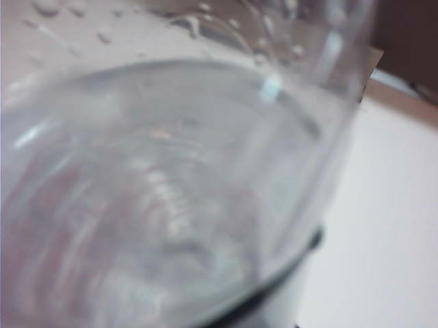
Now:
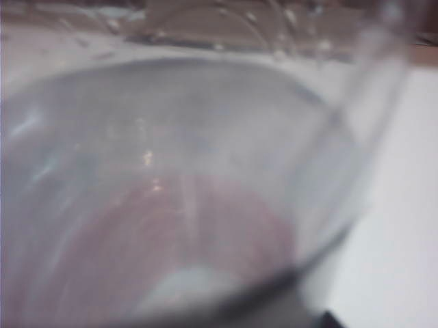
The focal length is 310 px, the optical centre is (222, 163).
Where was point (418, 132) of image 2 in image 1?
[388, 184]
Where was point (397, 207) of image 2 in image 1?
[348, 241]
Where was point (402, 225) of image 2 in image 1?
[346, 257]
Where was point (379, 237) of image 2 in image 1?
[324, 261]
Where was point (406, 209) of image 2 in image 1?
[355, 245]
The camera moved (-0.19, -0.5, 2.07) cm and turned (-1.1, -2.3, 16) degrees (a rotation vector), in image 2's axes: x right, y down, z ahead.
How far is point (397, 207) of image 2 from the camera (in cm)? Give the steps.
In image 1: (348, 241)
Lens distortion: small
With the camera's turn undone = (348, 241) rotated by (1.1, 2.3, -16) degrees = (378, 196)
Parallax in x = 378 - 397 = -19 px
Pixels from centre = 378 - 222 = 156 px
Depth = (focal length * move right - pixels from centre * move ahead) / parallax = (310 * (-0.19) - 156 * 2.07) / (-19) = (-58.9 - 322.92) / (-19) = -381.82 / (-19) = 20.1 cm
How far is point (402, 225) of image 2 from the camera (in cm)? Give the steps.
In image 1: (346, 257)
Lens distortion: small
With the camera's turn undone = (346, 257) rotated by (1.1, 2.3, -16) degrees = (381, 212)
Parallax in x = 381 - 402 = -21 px
Pixels from centre = 381 - 222 = 159 px
Depth = (focal length * move right - pixels from centre * move ahead) / parallax = (310 * (-0.19) - 159 * 2.07) / (-21) = (-58.9 - 329.13) / (-21) = -388.03 / (-21) = 18.5 cm
